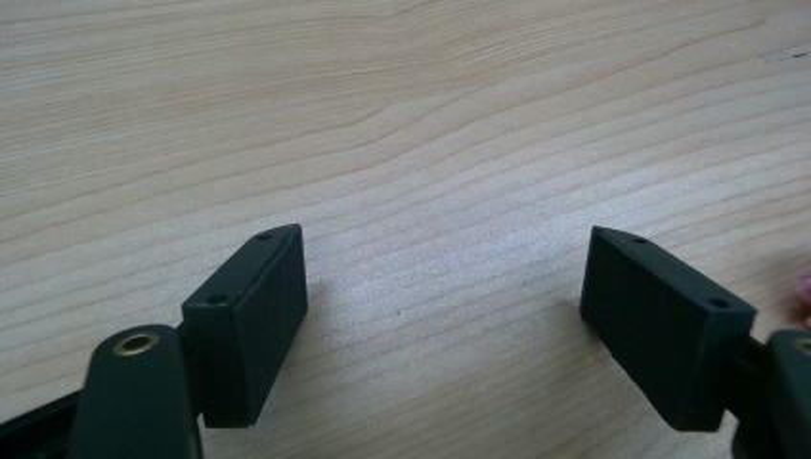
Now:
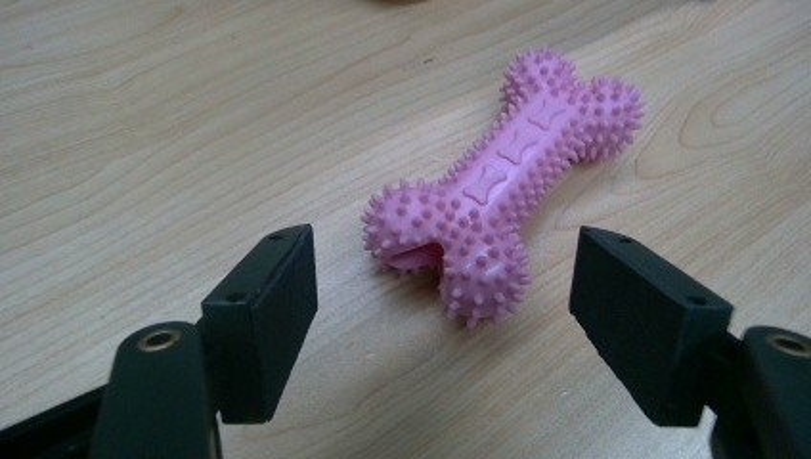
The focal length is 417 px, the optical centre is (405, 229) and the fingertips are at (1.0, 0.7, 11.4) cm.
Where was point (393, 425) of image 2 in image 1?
out of view
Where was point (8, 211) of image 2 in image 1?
[271, 140]
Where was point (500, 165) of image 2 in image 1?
out of view
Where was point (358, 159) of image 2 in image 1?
[725, 170]
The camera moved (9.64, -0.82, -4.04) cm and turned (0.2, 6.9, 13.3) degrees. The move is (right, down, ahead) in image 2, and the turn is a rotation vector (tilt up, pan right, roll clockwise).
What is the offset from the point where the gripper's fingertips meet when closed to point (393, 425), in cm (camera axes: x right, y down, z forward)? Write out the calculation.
Same point in image 1: out of view, so can't triangulate
Depth by eye ≈ 12.7 cm
Right of the camera = (x - centre x) × depth / focal length = (393 - 405) × 12.7 / 417 = -0.4 cm
Down from the camera = (y - centre y) × depth / focal length = (425 - 229) × 12.7 / 417 = 6.0 cm
From the fingertips = (right, down, depth) - fingertips = (-0.4, 6.0, 12.7) - (1.0, 0.7, 11.4) = (-1.4, 5.3, 1.3) cm
Would the fingertips close on that exact spot? no
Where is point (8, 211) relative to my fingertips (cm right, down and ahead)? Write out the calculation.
Same point in image 1: (271, 140)
Lens distortion: small
With the camera's turn undone = (271, 140) rotated by (-0.2, -6.9, -13.3) degrees = (196, 178)
Parallax in x = 196 - 8 = 188 px
Pixels from centre = 196 - 405 = -209 px
Depth = (focal length × move right - pixels from centre × move ahead) / parallax = (417 × 9.64 - (-209) × (-4.04)) / 188 = (4019.88 - 844.36) / 188 = 3175.52 / 188 = 16.9 cm
Right of the camera ≈ -16.3 cm
Down from the camera ≈ -0.8 cm
From the fingertips = (right, down, depth) - fingertips = (-16.3, -0.8, 16.9) - (1.0, 0.7, 11.4) = (-17.3, -1.5, 5.5) cm
Would the fingertips close on that exact spot? no
